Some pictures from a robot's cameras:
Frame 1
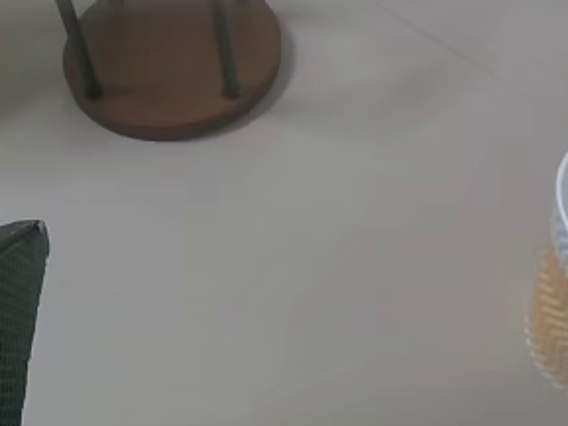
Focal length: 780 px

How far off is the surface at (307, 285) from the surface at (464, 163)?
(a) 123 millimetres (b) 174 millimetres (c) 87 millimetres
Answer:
(c)
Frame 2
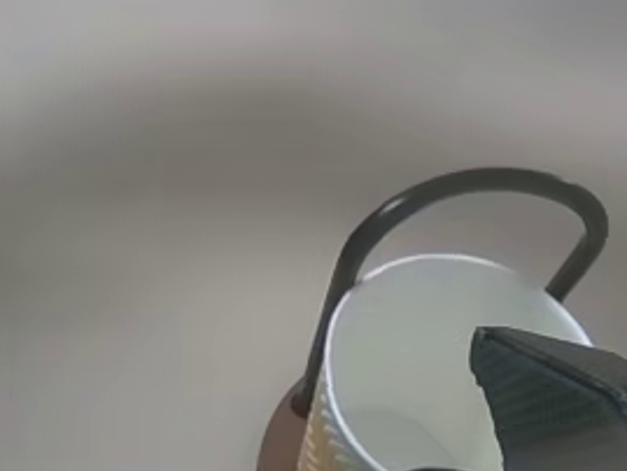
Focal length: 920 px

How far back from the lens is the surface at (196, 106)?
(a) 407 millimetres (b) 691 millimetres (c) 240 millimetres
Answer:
(a)
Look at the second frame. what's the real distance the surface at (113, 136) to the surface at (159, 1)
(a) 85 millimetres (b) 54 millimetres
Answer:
(a)
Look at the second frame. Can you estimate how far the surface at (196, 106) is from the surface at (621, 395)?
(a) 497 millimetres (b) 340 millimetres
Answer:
(b)
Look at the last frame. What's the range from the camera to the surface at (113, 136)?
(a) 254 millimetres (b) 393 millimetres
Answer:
(b)
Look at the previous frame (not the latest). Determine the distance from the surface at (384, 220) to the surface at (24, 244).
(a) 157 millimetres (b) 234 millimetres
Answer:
(b)
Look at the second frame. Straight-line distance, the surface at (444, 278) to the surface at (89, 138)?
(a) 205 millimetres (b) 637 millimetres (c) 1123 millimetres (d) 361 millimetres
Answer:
(a)
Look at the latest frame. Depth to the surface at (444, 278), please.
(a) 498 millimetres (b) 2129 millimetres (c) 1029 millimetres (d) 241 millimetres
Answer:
(d)
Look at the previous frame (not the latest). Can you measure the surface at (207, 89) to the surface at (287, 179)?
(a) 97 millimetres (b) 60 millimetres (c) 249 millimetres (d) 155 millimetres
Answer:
(b)
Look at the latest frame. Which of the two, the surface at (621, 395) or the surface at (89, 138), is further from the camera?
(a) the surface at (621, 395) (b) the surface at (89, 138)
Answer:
(b)
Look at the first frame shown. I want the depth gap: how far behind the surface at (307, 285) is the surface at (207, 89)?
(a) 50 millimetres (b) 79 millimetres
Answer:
(a)
